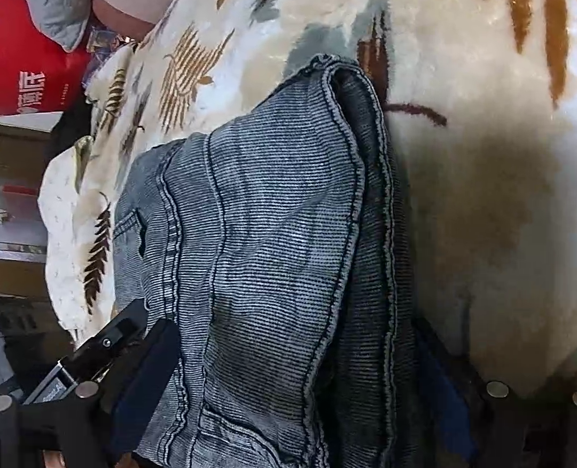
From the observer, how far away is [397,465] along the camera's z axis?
8.3cm

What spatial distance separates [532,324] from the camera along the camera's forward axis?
0.244ft

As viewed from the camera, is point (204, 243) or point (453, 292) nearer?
point (453, 292)

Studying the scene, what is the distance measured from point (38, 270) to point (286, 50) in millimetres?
1347

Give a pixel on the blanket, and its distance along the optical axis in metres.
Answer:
(522, 69), 0.075 metres

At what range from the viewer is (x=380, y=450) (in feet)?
0.258

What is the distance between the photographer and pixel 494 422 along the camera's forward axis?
58mm

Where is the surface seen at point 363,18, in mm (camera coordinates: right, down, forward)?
(37, -107, 134)

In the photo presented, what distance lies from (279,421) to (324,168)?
8.8cm

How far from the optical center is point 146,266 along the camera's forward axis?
7.04 inches

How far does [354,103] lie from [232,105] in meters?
0.134

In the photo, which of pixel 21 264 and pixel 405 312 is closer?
pixel 405 312

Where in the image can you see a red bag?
(20,69)

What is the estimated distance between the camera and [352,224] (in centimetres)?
9.9

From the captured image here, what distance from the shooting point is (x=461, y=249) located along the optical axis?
93mm

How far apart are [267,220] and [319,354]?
2.11 inches

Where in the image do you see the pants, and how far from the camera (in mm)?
(281, 240), 118 mm

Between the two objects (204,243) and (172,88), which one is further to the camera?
(172,88)

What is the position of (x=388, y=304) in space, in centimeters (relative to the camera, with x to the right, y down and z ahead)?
(2.9, 2.1, 9.0)

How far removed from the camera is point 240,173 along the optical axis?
0.130 meters
